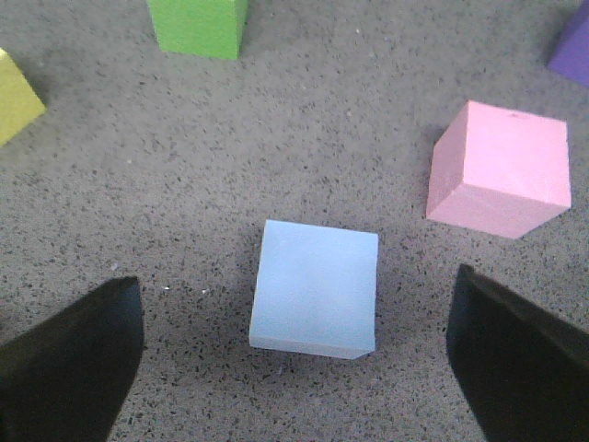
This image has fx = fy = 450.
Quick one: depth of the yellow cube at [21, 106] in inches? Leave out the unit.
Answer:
12.0
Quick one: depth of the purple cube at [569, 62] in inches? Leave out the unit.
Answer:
14.1
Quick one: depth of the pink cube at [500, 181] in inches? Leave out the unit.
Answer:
10.2
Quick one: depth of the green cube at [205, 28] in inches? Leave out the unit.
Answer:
12.9
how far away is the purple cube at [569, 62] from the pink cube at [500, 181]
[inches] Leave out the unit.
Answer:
6.8
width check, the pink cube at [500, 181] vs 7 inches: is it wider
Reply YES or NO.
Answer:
NO.
